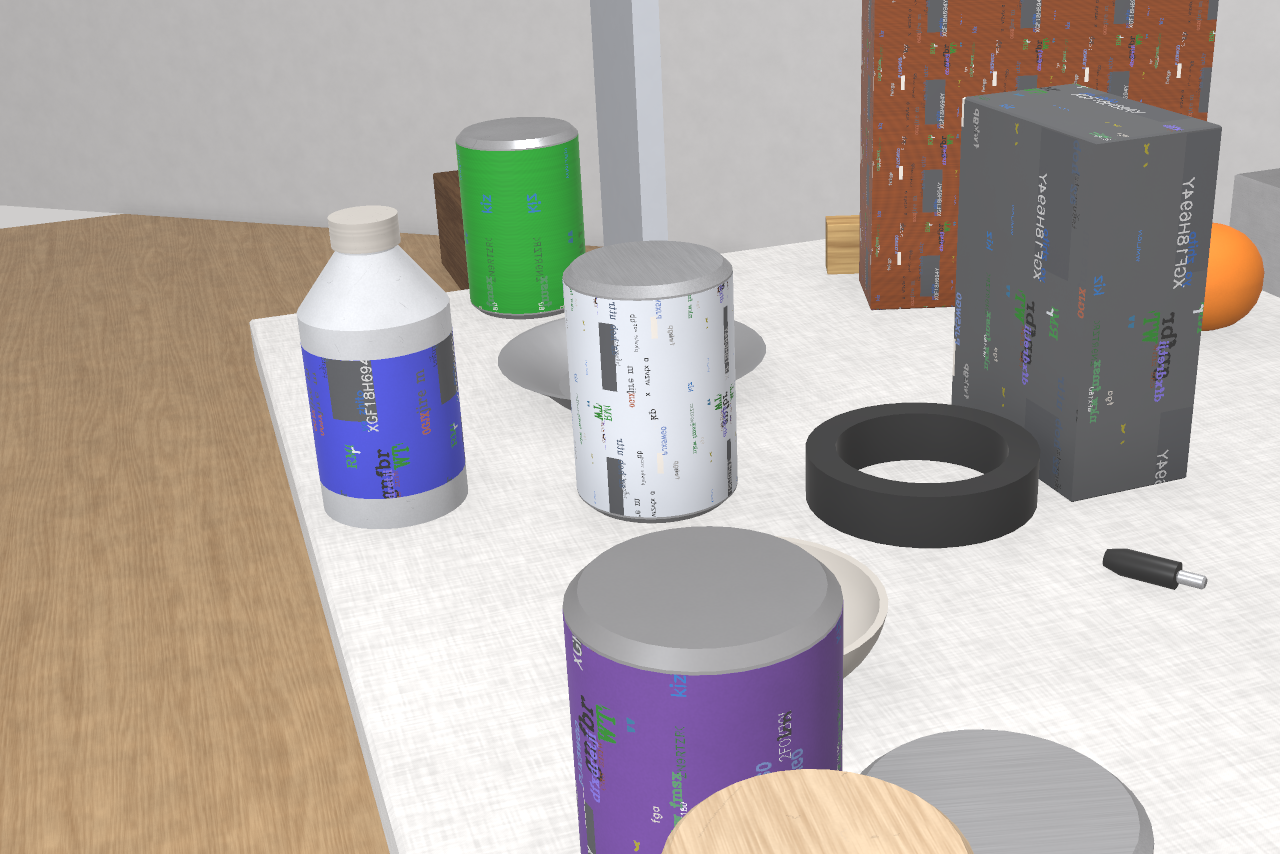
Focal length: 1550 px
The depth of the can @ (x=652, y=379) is 65.4 cm.
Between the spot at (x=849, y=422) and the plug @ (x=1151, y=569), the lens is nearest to the plug @ (x=1151, y=569).
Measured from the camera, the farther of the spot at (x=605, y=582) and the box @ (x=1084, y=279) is the box @ (x=1084, y=279).
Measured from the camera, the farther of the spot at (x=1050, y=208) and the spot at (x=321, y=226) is the spot at (x=321, y=226).
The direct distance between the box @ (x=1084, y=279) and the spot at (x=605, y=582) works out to 32.2 cm.
